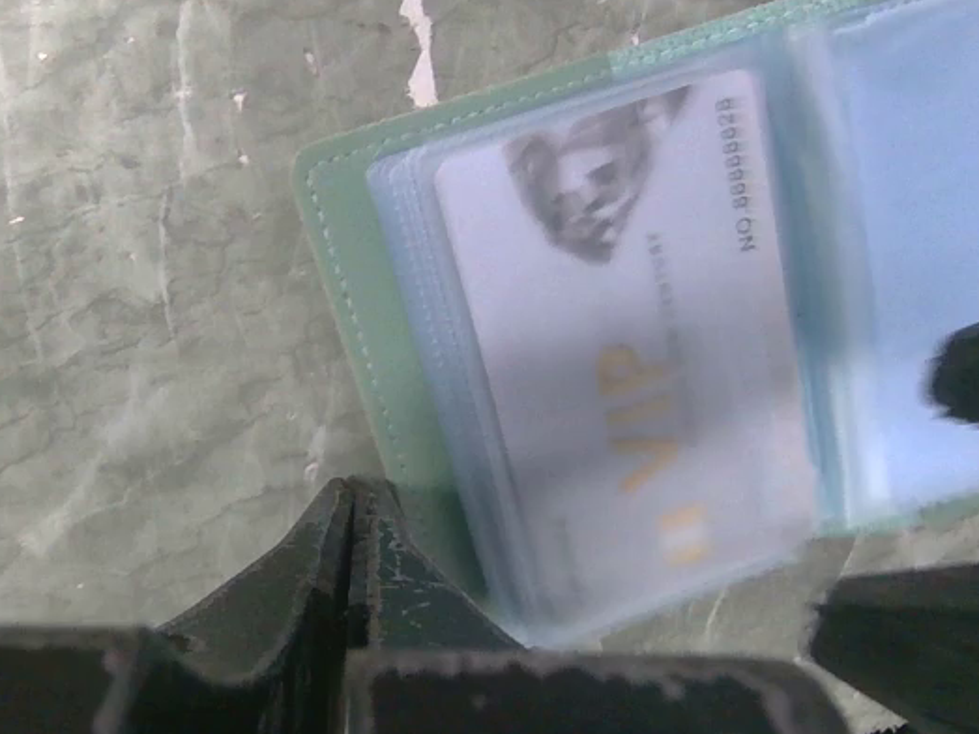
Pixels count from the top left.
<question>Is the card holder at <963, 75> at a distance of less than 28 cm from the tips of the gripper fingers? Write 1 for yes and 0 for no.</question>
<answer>1</answer>
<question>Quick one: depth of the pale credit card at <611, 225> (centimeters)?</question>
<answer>It's 13.0 cm away.</answer>
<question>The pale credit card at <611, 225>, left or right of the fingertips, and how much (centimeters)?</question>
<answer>Estimate: 4.1 cm right.</answer>
